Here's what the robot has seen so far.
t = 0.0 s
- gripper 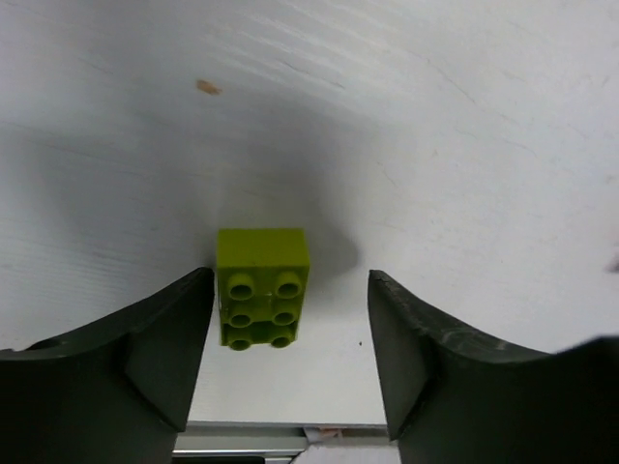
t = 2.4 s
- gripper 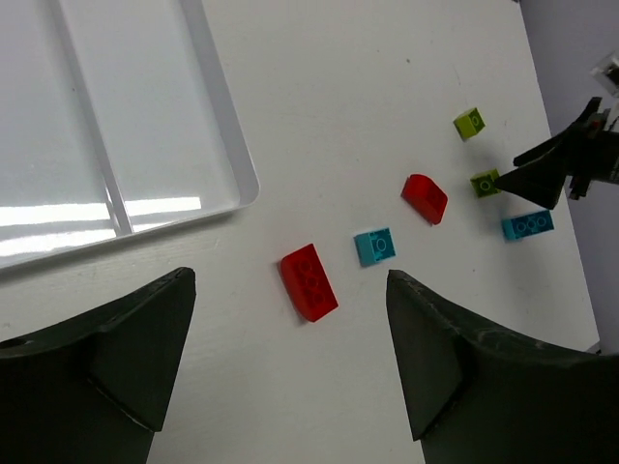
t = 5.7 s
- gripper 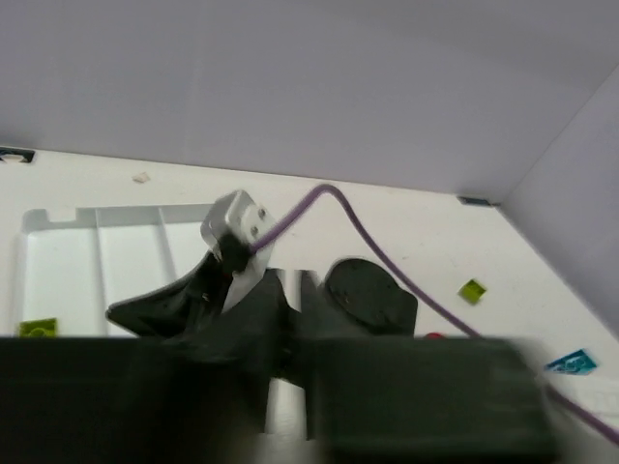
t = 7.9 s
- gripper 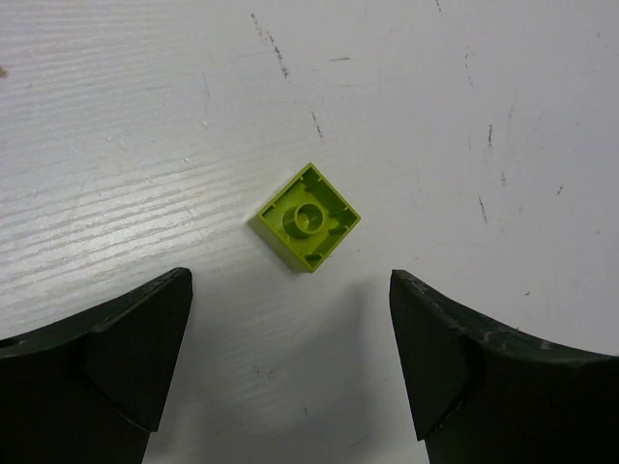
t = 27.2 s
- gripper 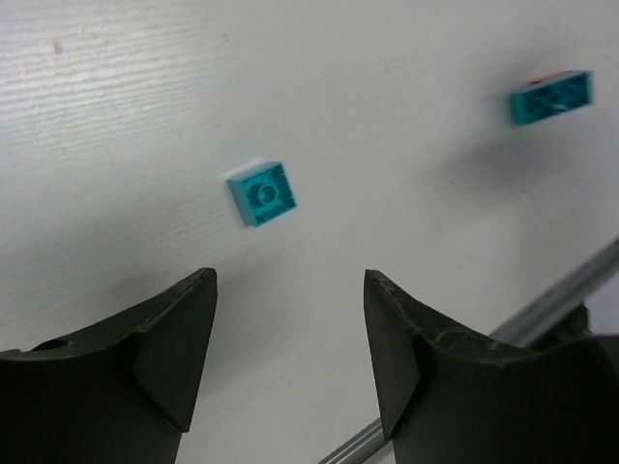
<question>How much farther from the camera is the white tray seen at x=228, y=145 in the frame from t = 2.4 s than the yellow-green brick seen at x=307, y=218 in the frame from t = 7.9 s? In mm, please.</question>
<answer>168</answer>
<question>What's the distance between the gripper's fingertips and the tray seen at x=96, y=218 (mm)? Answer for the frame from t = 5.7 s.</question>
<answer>443</answer>
